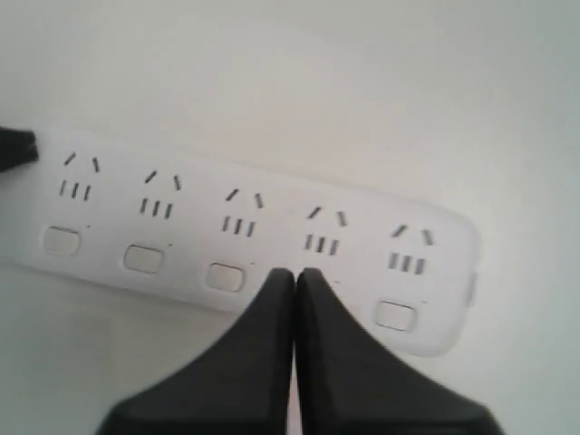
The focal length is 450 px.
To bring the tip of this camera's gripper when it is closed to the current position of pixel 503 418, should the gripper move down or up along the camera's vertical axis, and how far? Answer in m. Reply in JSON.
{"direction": "down", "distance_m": 0.078}

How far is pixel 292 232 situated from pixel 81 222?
0.105 metres

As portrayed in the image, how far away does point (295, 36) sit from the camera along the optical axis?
25.1 centimetres

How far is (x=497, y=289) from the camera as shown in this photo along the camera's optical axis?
9.30 inches

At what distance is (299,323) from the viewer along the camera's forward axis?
0.099m

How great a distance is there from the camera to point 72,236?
22.3 centimetres

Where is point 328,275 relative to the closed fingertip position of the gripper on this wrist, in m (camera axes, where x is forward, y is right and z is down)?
(0.095, 0.017, 0.004)

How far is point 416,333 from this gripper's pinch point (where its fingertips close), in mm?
110

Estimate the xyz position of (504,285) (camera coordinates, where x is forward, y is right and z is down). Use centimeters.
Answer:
(23.6, 11.3, 4.5)

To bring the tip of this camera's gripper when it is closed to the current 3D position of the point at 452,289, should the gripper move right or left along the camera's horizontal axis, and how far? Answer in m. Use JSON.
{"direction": "right", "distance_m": 0.075}

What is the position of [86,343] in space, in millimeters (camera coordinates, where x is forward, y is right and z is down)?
(241, -108, 77)

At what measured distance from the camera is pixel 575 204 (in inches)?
9.37

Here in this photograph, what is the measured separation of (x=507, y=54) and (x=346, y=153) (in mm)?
103

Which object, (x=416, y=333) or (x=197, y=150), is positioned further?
(x=197, y=150)

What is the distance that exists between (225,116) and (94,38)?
8.7 centimetres

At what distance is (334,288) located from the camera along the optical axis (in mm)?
215

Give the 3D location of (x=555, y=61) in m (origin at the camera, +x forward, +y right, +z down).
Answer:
(0.244, 0.144, -0.074)

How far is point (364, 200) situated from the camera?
22.8cm

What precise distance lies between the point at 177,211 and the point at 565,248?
0.202m

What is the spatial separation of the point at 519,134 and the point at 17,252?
266mm

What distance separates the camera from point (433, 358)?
8.29 inches

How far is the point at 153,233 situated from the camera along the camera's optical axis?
0.728ft

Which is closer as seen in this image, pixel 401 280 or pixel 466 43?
pixel 401 280
